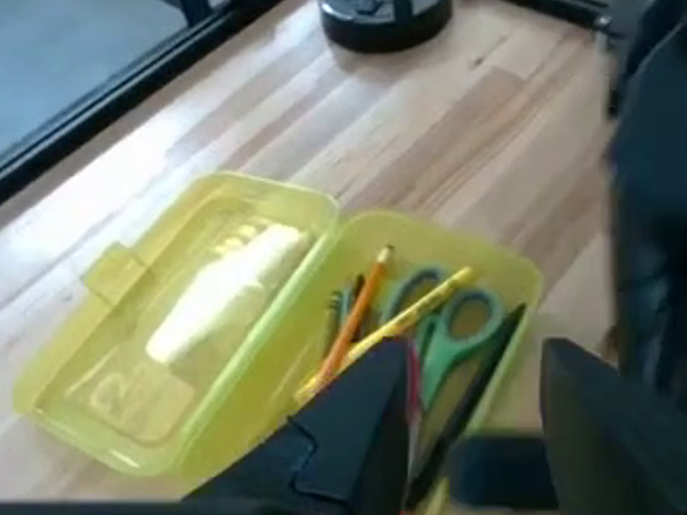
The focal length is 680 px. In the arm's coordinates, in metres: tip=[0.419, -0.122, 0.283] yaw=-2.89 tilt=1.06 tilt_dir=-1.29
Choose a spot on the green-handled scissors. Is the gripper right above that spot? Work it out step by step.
Green-handled scissors: pixel (446, 347)
Where the gripper would land: below the image
Offset right in the image: about -0.008 m
Offset up in the image: about 0.174 m
Image right, in the arm's axes = (cos(yaw), sin(yaw)) = (cos(-2.89), sin(-2.89)) = (-0.969, -0.249)
Image up, in the arm's axes = (-sin(yaw), cos(yaw)) = (0.249, -0.969)
Move = offset right * image right + offset up * image up = -0.008 * (-0.969, -0.249) + 0.174 * (0.249, -0.969) = (0.051, -0.167) m
Target = tip + move = (0.419, -0.122) + (0.051, -0.167) = (0.470, -0.289) m
Distance to move = sqrt(0.051^2 + (-0.167)^2) = 0.175 m
Lined up (within 0.02 m)? 0.175 >= 0.02, so no
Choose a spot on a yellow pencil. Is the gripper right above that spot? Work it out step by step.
Yellow pencil: pixel (461, 280)
Where the gripper would land: below the image
Offset right in the image: about 0.003 m
Offset up in the image: about 0.225 m
Image right, in the arm's axes = (cos(yaw), sin(yaw)) = (cos(-2.89), sin(-2.89)) = (-0.969, -0.249)
Image up, in the arm's axes = (-sin(yaw), cos(yaw)) = (0.249, -0.969)
Move = offset right * image right + offset up * image up = 0.003 * (-0.969, -0.249) + 0.225 * (0.249, -0.969) = (0.053, -0.219) m
Target = tip + move = (0.419, -0.122) + (0.053, -0.219) = (0.472, -0.341) m
Distance to move = sqrt(0.053^2 + (-0.219)^2) = 0.225 m
Lined up (within 0.02 m)? 0.225 >= 0.02, so no
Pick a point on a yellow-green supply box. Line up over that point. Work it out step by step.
Yellow-green supply box: pixel (167, 375)
Where the gripper would land: below the image
Offset right in the image: about -0.187 m
Offset up in the image: about 0.168 m
Image right, in the arm's axes = (cos(yaw), sin(yaw)) = (cos(-2.89), sin(-2.89)) = (-0.969, -0.249)
Image up, in the arm's axes = (-sin(yaw), cos(yaw)) = (0.249, -0.969)
Move = offset right * image right + offset up * image up = -0.187 * (-0.969, -0.249) + 0.168 * (0.249, -0.969) = (0.223, -0.116) m
Target = tip + move = (0.419, -0.122) + (0.223, -0.116) = (0.642, -0.238) m
Distance to move = sqrt(0.223^2 + (-0.116)^2) = 0.251 m
Lined up already (within 0.02 m)? 0.251 >= 0.02, so no
